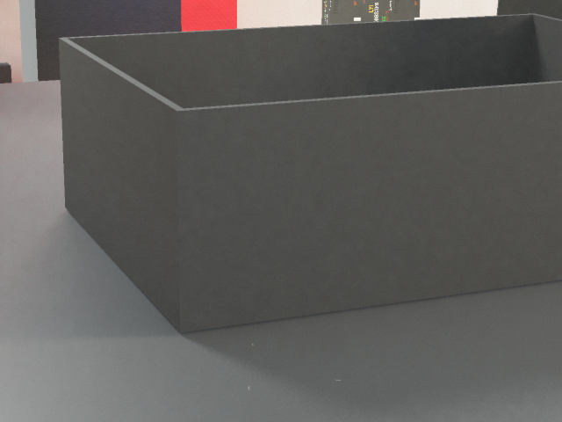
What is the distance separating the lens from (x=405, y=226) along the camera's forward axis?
0.740 metres

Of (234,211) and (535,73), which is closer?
(234,211)

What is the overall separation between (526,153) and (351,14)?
423mm

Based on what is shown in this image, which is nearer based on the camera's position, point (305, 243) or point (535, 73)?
point (305, 243)

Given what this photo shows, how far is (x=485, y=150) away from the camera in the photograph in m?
0.747

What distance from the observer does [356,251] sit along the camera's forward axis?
732 mm

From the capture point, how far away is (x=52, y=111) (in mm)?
1258

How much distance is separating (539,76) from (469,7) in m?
2.923

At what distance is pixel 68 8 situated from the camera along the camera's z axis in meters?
2.289

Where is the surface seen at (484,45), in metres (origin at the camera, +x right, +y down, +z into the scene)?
(0.158, -0.128, 1.025)

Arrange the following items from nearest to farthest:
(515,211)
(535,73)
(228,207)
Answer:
1. (228,207)
2. (515,211)
3. (535,73)

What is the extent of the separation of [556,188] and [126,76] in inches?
10.17

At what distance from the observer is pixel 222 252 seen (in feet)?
2.299

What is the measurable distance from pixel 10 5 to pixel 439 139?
11.034 ft

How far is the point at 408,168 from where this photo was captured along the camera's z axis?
28.77 inches

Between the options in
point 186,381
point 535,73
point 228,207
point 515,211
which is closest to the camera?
point 186,381

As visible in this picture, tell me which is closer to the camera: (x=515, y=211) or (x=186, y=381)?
(x=186, y=381)

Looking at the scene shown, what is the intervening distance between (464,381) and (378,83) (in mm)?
394

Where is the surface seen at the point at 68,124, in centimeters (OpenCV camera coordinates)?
(-14.5, -5.9, 90.0)

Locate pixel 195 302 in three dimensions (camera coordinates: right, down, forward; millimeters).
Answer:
(-45, 49, 702)

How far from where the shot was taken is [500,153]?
0.752m

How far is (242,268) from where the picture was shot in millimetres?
708

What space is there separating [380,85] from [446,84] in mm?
57
